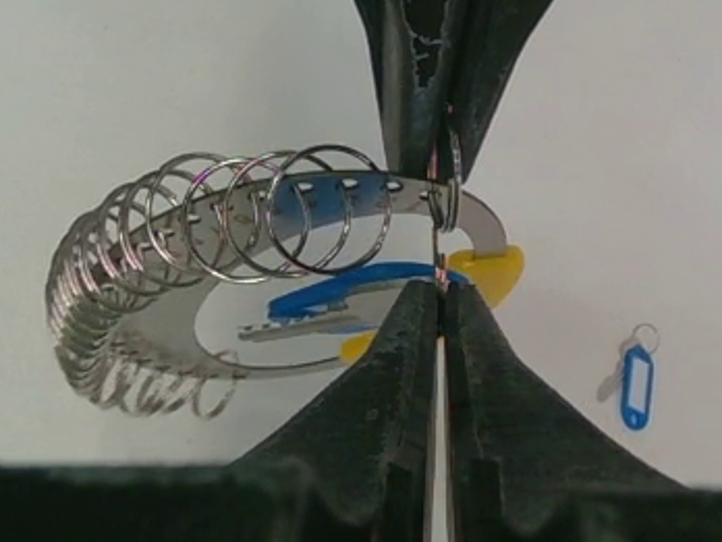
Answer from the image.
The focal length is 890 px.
Prompt: distance camera pixel [196, 13]
Report lengths in centimetres. Leave out the unit.
Response: 40.2

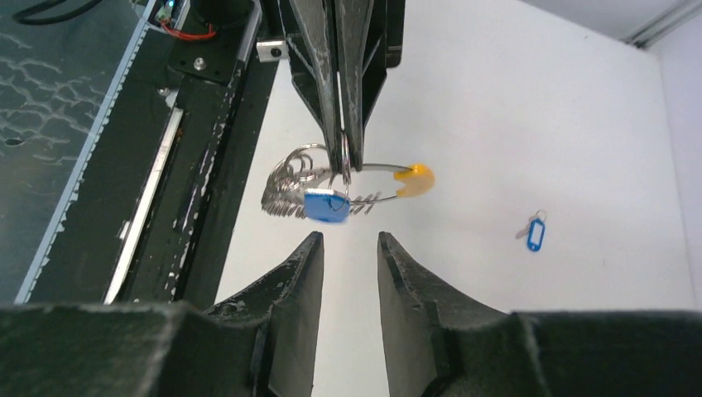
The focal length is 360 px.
Prompt: distance camera pixel [94, 43]
Report lengths in centimetres. Leave out the unit.
Response: 40.0

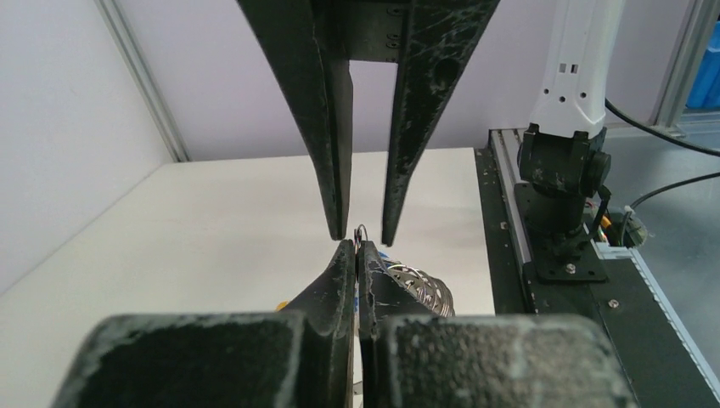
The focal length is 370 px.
Prompt: distance camera pixel [89, 298]
Report lengths in centimetres. Leave out the unit.
Response: 50.4

